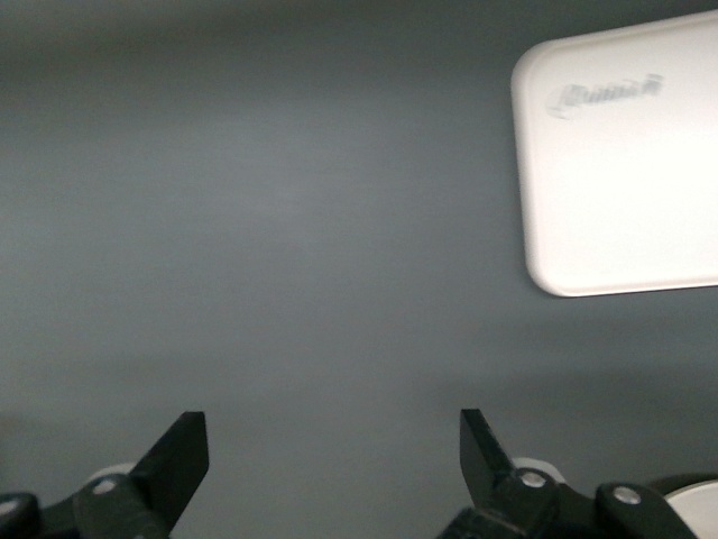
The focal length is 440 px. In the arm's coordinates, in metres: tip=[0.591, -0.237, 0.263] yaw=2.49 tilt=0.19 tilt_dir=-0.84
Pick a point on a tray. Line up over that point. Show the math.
Tray: pixel (624, 167)
Spot straight below the gripper: (401, 323)
Gap right in the image ≈ 0.195 m
Gap up in the image ≈ 0.139 m
Image right, in the arm's axes = (cos(yaw), sin(yaw)) = (cos(2.49), sin(2.49)) = (-0.795, 0.606)
Image up, in the arm's axes = (-sin(yaw), cos(yaw)) = (-0.606, -0.795)
Move = gap right * image right + gap up * image up = 0.195 * (-0.795, 0.606) + 0.139 * (-0.606, -0.795) = (-0.239, 0.008) m
Goal = tip + move = (0.591, -0.237) + (-0.239, 0.008) = (0.352, -0.229) m
Length of the move = sqrt((-0.239)^2 + 0.008^2) = 0.239 m
Already lined up (within 0.02 m)? 0.239 >= 0.02, so no
